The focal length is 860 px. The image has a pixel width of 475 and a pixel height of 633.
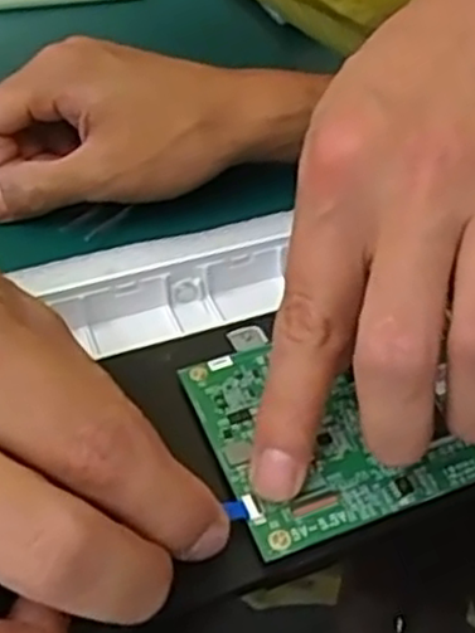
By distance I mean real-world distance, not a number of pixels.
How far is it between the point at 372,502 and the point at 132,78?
198 millimetres

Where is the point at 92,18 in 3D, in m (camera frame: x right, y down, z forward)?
(-0.098, -0.201, 0.565)

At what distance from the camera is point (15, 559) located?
168 millimetres

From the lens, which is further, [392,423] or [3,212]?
[3,212]

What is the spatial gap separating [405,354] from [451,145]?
54mm

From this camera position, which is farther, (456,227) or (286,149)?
(286,149)

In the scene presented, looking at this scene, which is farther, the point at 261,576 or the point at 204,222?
the point at 204,222

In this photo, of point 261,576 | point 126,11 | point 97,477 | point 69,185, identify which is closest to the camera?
point 97,477

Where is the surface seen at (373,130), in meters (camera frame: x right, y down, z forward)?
(0.034, -0.046, 0.209)

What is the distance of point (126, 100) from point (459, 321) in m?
0.194

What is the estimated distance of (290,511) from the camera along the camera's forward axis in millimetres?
226

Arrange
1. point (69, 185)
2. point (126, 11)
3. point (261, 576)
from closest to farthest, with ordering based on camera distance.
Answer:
point (261, 576) < point (69, 185) < point (126, 11)

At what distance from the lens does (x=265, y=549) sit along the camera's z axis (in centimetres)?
22.0

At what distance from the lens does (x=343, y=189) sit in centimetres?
20.9

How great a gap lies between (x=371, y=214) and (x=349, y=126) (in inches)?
0.93

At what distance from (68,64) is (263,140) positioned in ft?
0.278

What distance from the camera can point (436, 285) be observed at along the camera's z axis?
19.2 cm

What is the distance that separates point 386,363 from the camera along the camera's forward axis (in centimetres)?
19.0

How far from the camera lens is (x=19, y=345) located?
0.603ft

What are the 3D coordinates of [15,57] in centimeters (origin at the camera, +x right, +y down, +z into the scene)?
(-13.9, -16.3, 53.2)

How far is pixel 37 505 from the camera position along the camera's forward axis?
0.173 m

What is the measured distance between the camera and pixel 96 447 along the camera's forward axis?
0.612ft

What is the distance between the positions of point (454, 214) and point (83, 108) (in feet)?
0.629
